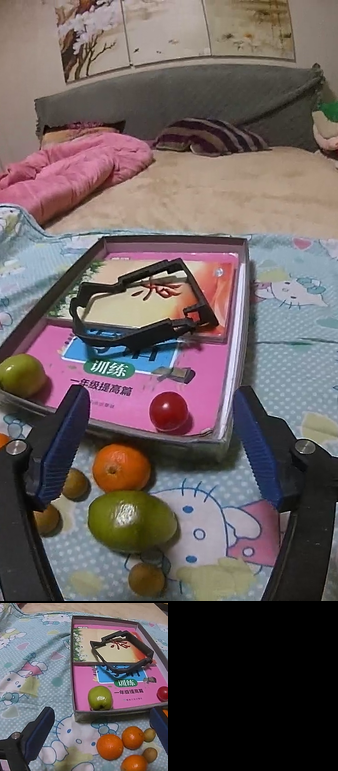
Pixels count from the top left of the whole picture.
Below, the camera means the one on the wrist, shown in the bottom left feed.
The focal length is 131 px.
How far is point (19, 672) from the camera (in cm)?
21.0
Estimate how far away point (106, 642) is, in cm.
32.8
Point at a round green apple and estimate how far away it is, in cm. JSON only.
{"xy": [99, 698], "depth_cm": 17.9}
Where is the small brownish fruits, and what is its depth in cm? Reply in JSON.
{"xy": [149, 755], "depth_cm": 16.0}
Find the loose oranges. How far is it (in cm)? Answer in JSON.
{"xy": [109, 746], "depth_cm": 15.6}
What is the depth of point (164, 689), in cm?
23.7
